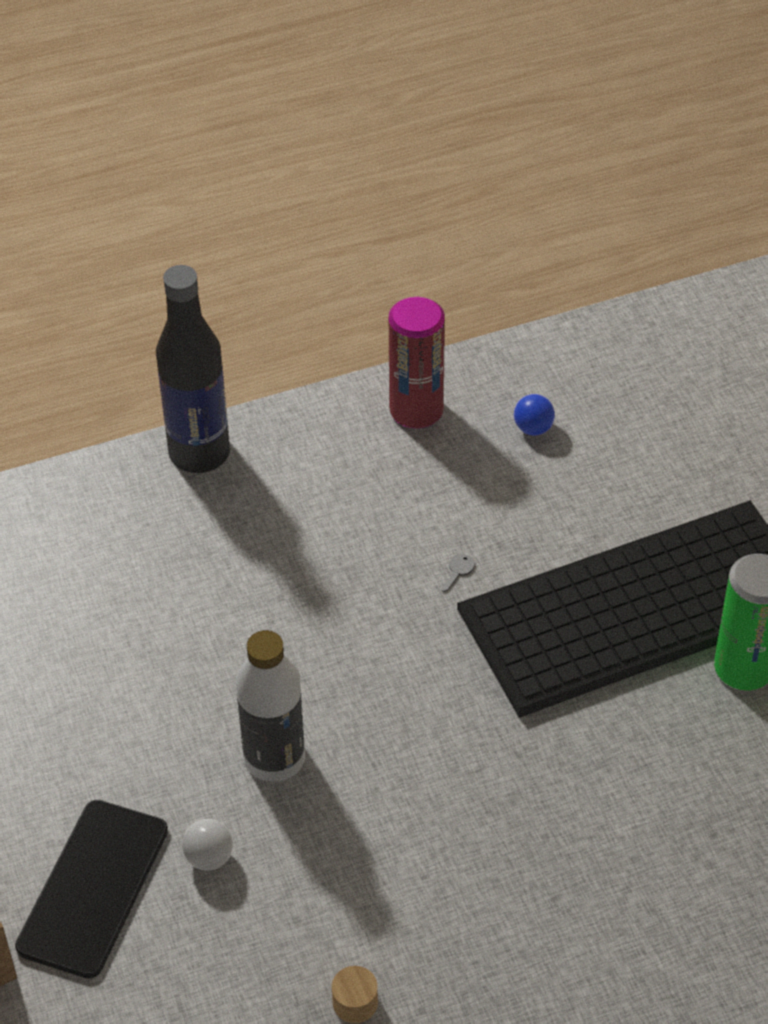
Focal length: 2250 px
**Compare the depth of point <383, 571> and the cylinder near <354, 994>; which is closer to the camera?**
cylinder near <354, 994>

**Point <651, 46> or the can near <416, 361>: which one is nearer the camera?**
can near <416, 361>

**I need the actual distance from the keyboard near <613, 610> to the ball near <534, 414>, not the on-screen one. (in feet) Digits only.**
0.8

